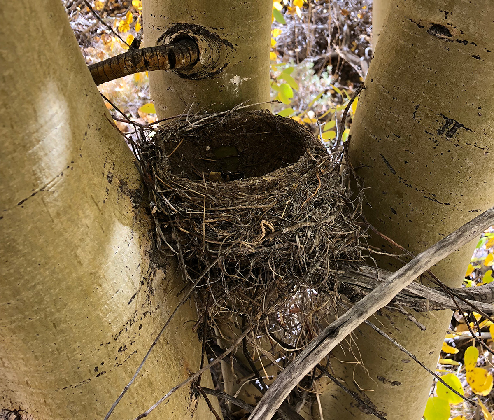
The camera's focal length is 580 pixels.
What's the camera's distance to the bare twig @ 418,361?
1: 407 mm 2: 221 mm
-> 1
